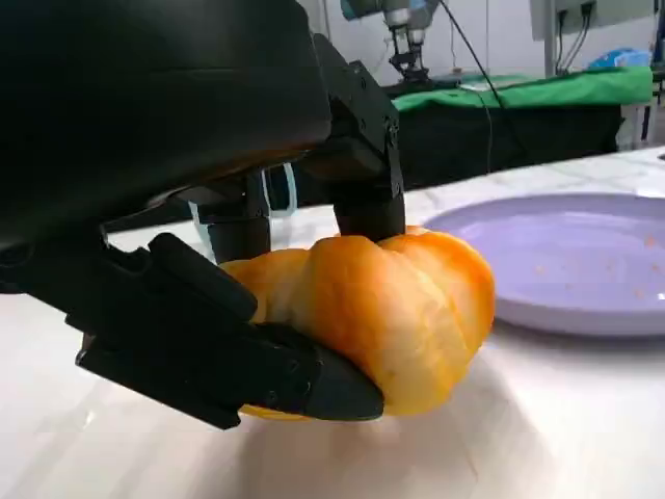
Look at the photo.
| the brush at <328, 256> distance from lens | not found |
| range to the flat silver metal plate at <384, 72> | flat silver metal plate not visible |
